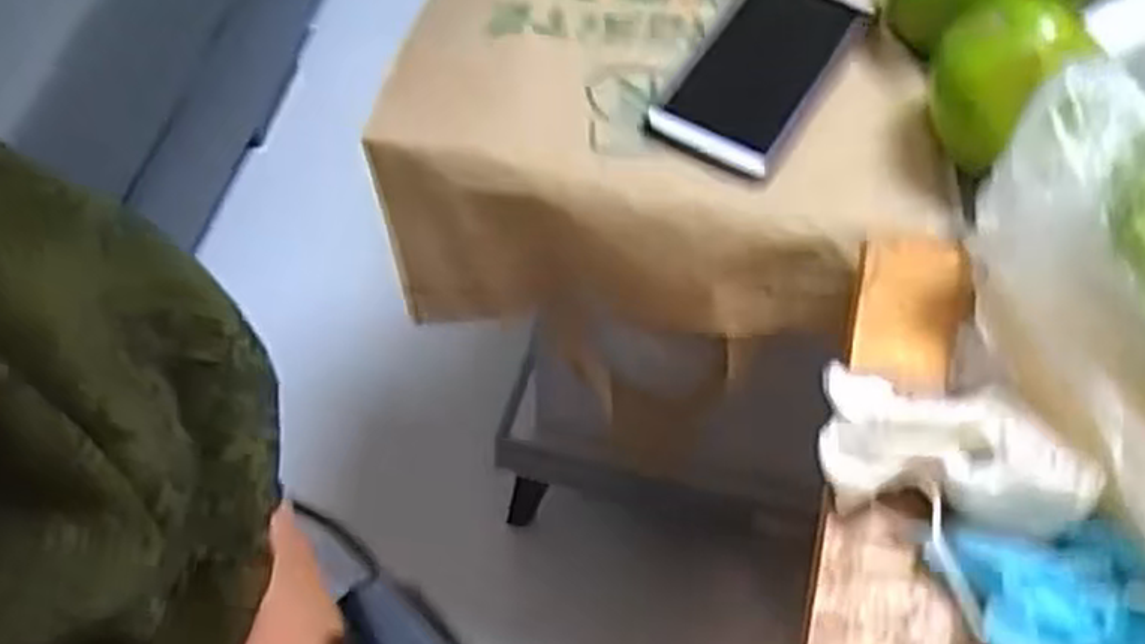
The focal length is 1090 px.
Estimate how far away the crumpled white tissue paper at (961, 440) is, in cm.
45.5
